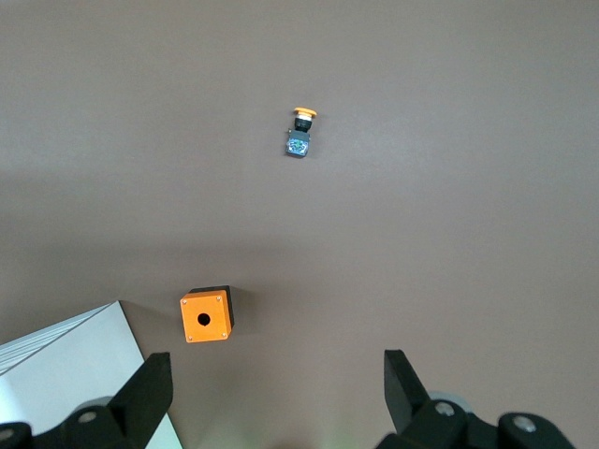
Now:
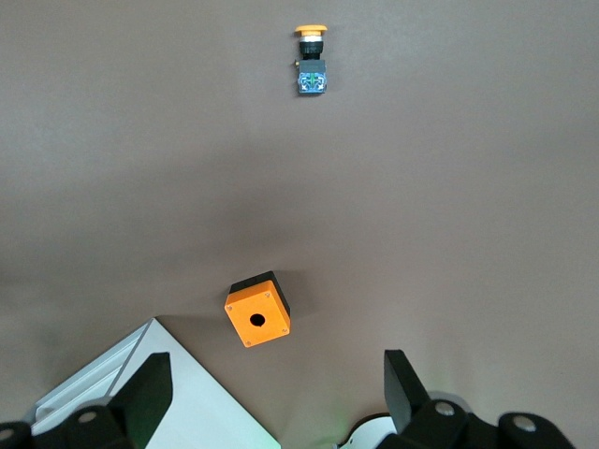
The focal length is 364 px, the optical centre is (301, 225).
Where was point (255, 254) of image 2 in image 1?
[219, 268]
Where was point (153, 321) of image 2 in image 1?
[115, 302]
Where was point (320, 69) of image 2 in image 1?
[305, 139]
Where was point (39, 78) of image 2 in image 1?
[104, 92]
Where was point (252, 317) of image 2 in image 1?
[200, 315]
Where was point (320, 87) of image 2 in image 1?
[302, 151]
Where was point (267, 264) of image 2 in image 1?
[226, 279]
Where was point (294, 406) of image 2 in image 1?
[212, 423]
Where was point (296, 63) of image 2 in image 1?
[289, 130]
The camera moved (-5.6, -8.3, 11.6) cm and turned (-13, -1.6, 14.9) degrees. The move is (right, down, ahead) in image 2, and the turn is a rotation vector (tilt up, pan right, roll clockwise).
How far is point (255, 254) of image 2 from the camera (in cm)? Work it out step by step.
Match in image 1: (219, 268)
Lens distortion: small
Corrected for the turn = (219, 268) rotated by (13, 1.6, -14.9) degrees = (233, 204)
Parallax in y = 204 − 254 = -50 px
Pixels from centre = 204 − 225 = -21 px
Depth = (focal length × move down − pixels from centre × move ahead) / parallax = (364 × (-8.3) − (-21) × 11.6) / (-50) = (-3021.2 − (-243.6)) / (-50) = -2777.6 / (-50) = 55.6 cm
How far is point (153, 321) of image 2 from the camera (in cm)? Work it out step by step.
Match in image 1: (115, 302)
Lens distortion: small
Corrected for the turn = (115, 302) rotated by (13, 1.6, -14.9) degrees = (148, 260)
Parallax in y = 260 − 321 = -61 px
Pixels from centre = 260 − 225 = 35 px
Depth = (focal length × move down − pixels from centre × move ahead) / parallax = (364 × (-8.3) − 35 × 11.6) / (-61) = (-3021.2 − 406) / (-61) = -3427.2 / (-61) = 56.2 cm
